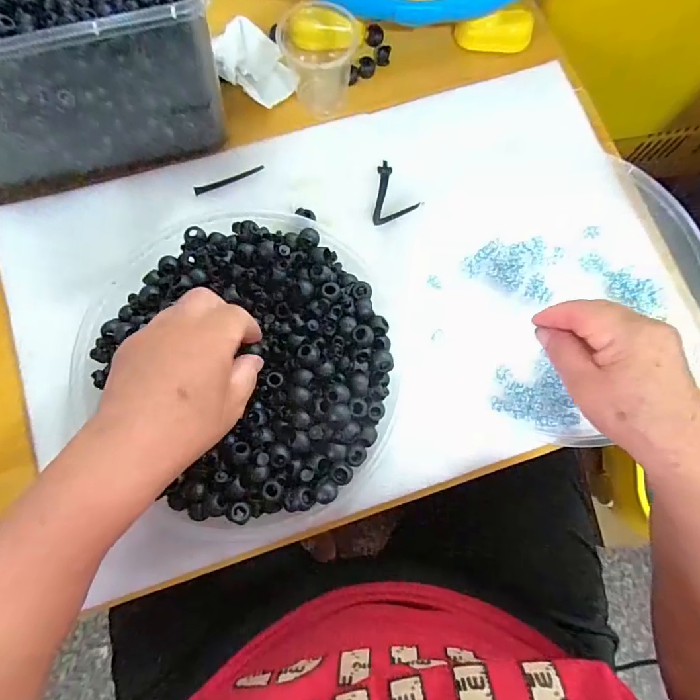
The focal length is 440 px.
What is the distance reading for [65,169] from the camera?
1.226ft

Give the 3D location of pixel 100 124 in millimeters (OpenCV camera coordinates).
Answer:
(-211, -191, 370)

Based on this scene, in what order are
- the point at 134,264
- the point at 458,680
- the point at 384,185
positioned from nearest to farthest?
the point at 458,680 → the point at 134,264 → the point at 384,185

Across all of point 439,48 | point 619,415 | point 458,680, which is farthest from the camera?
point 439,48

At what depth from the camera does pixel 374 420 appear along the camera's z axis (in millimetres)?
309

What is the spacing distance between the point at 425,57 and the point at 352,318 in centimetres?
35.0

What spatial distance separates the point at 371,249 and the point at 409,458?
17.2 centimetres

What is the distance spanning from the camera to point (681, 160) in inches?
50.13

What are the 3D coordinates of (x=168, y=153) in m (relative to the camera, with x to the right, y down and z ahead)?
(-0.161, -0.174, 0.388)

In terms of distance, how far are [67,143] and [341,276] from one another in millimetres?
260

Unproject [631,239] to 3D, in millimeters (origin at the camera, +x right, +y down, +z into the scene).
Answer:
(243, -95, 377)

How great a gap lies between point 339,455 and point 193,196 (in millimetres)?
259

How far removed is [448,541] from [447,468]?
15.2 centimetres

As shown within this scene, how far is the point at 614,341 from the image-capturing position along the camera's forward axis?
0.816 ft

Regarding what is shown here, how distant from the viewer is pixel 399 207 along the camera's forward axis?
380 millimetres

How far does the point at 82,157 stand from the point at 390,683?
44.2 cm

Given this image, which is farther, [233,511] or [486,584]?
[486,584]

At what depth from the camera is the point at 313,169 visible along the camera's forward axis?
38.7cm

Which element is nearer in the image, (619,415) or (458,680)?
(458,680)

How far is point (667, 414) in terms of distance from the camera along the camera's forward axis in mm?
237

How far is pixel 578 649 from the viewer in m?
0.355

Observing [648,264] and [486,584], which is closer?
[648,264]

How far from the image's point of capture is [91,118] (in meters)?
0.367
